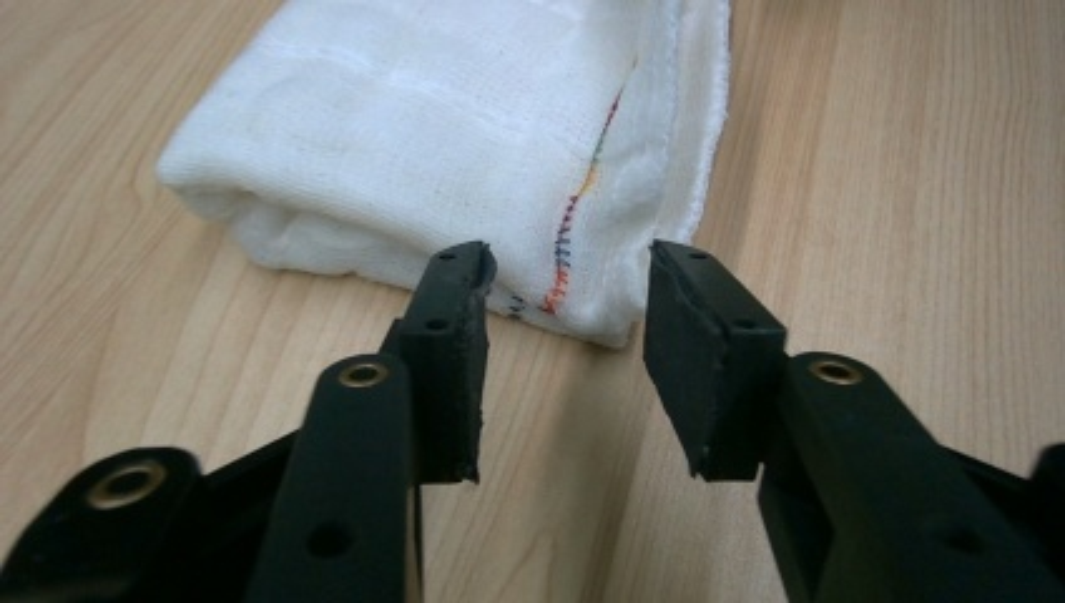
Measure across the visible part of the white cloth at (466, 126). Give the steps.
Real span ≈ 13.5 cm
Edge pixels: (227, 71), (707, 182)
Span in pixels = √((707 - 227)² + (182 - 71)²) = 493 px
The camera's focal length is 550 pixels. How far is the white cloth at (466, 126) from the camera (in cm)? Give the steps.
Depth = focal length × real span / span in pixels = 550 × 13.5 / 493 = 15.1 cm
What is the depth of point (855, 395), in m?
0.07
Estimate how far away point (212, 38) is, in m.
0.20
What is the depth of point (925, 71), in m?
0.17
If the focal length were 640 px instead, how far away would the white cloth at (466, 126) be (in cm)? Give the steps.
Depth = focal length × real span / span in pixels = 640 × 13.5 / 493 = 17.5 cm
